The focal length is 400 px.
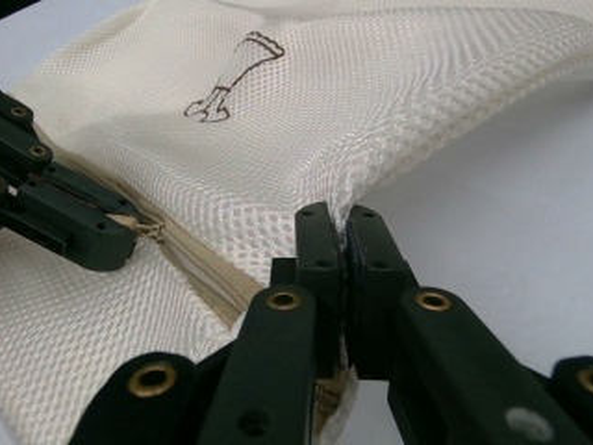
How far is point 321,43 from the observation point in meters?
0.252

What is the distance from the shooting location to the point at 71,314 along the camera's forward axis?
0.148 m

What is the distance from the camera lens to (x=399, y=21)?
0.744 feet

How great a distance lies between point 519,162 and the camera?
18.9 centimetres

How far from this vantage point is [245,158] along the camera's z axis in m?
0.211

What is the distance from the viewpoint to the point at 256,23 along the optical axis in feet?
0.956

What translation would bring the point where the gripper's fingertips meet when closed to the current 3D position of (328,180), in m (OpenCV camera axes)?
(0.001, -0.020, 0.021)

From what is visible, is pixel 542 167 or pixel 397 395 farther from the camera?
pixel 542 167

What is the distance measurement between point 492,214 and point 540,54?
65mm

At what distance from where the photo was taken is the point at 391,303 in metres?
0.077

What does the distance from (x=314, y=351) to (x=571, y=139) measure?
0.193 m

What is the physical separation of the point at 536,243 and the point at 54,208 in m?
0.187

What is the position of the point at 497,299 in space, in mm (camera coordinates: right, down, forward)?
(76, 29, 151)

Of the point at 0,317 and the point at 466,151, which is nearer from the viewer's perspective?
the point at 0,317

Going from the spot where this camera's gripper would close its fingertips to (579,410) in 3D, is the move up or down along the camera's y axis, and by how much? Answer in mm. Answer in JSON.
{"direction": "down", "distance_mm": 18}

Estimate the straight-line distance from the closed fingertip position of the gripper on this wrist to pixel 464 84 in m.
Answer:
0.076

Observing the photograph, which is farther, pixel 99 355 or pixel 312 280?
pixel 99 355

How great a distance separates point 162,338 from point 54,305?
0.056 metres

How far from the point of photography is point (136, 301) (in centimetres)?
14.6

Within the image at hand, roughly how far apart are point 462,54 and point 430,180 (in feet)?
0.185

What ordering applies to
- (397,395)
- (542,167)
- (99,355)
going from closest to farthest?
(397,395)
(99,355)
(542,167)

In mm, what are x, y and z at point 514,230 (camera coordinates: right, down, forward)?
(92, 4, 168)

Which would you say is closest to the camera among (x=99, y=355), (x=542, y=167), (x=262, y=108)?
(x=99, y=355)

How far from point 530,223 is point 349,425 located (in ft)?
0.365

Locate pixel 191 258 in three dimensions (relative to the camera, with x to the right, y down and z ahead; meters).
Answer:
(-0.037, 0.013, 0.143)

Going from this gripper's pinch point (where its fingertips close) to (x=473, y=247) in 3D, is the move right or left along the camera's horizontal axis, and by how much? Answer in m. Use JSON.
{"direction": "right", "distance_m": 0.064}

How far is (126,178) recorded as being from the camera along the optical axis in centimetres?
19.8
